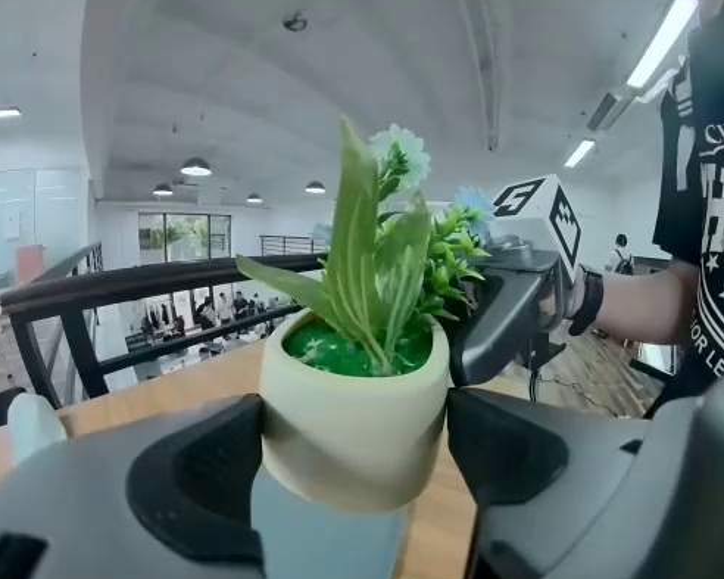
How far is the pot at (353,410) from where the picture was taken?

2.5in or so.

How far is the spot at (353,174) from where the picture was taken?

2.9in or so.

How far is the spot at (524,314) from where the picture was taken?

4.5in or so.

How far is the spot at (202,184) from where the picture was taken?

200.6in or so.

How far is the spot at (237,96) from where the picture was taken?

107.5in or so.

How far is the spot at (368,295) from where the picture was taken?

3.3in or so.

